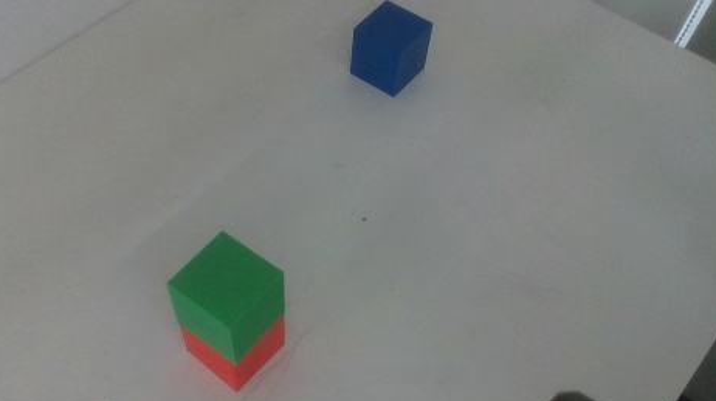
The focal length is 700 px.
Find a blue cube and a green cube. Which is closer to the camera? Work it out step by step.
Blue cube: at (392, 36), depth ≈ 61.8 cm
Green cube: at (227, 287), depth ≈ 41.8 cm
Comparison: 41.8 < 61.8
Closer: green cube
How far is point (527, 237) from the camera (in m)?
0.564
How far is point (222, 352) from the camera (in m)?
0.451
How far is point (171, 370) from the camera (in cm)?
51.0
